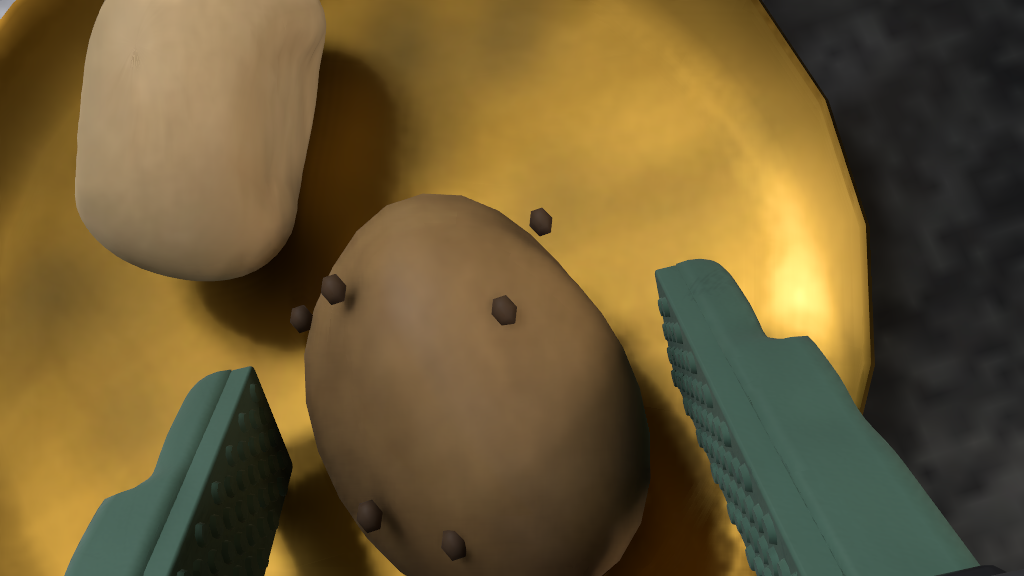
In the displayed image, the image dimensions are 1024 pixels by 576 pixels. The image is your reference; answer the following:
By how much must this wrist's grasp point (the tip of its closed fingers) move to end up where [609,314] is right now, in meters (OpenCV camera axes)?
(0.024, -0.009, 0.011)

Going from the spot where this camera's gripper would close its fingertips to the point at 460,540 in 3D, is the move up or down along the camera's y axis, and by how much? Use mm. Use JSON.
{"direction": "down", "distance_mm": 19}

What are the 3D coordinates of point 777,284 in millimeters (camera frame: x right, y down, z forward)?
(44, -1, 159)

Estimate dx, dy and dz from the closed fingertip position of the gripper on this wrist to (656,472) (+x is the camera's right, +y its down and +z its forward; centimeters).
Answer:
(3.1, 1.7, 0.4)

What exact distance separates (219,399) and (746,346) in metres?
0.076

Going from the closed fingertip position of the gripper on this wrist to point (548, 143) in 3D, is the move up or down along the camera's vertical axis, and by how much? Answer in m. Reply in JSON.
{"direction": "up", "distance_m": 0.039}

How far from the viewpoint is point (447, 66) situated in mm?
176

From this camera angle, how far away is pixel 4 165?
17.7cm

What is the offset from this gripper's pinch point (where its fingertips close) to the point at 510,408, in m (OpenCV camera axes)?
(0.007, 0.002, -0.033)

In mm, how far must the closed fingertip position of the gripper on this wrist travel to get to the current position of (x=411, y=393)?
31

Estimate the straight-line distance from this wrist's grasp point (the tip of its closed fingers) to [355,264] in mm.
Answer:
27

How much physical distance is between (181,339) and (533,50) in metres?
0.082

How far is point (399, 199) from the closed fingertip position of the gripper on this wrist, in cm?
3.7

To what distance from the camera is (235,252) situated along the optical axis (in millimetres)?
147

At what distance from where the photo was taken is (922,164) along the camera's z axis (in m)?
0.166

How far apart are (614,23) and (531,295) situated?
2.77 inches

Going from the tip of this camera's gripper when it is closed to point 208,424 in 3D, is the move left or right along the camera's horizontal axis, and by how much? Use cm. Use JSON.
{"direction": "left", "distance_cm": 3.6}

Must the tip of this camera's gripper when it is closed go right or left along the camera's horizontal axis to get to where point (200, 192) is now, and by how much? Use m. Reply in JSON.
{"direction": "left", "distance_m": 0.038}

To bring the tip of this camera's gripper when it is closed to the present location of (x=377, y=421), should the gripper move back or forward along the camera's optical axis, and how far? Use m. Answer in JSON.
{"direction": "back", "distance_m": 0.028}

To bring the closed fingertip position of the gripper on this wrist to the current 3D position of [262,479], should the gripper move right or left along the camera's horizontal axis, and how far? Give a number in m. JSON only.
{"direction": "left", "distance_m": 0.030}
